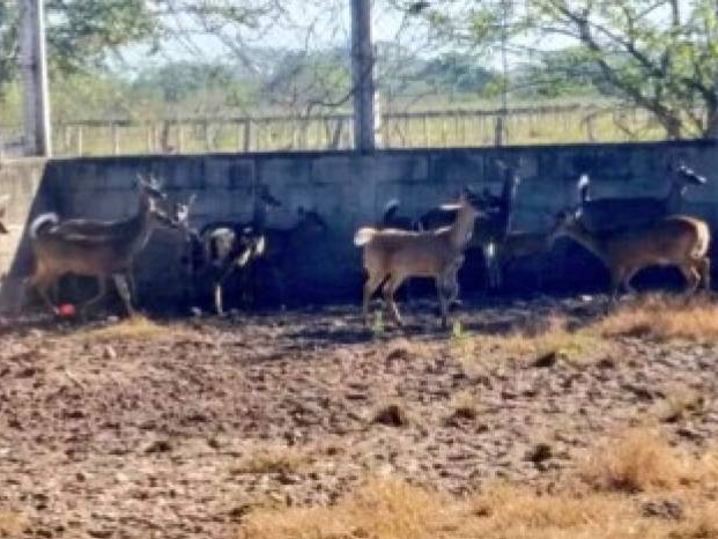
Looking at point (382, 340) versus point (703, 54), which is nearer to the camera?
point (382, 340)

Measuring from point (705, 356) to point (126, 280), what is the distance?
272 inches

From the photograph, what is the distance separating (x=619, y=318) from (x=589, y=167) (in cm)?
408

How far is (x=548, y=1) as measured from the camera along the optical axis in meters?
23.1

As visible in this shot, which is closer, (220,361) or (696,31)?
(220,361)

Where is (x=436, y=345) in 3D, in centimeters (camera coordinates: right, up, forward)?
(61, -59, 1769)

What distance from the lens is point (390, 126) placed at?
74.0 ft

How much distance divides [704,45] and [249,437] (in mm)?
10518

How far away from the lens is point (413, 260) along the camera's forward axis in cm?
1964

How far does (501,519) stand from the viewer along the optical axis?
10.5 meters

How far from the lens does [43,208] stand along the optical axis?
22.1 meters

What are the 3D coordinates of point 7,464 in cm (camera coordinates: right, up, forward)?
(-196, -109, 1267)

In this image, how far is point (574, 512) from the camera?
10.6 m

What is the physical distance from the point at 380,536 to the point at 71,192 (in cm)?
1277

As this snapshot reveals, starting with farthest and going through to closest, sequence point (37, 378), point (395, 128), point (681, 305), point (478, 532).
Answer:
1. point (395, 128)
2. point (681, 305)
3. point (37, 378)
4. point (478, 532)

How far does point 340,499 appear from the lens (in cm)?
1136

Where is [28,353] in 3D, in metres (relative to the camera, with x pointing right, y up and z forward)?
(-2.58, -0.65, 17.72)

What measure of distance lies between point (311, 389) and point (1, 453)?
289 centimetres

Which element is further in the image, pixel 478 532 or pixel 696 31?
pixel 696 31

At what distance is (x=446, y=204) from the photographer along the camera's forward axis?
22.1 metres

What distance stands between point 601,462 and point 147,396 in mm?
4458

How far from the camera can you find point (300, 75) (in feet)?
72.8

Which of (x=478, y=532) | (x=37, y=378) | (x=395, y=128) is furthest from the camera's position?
(x=395, y=128)
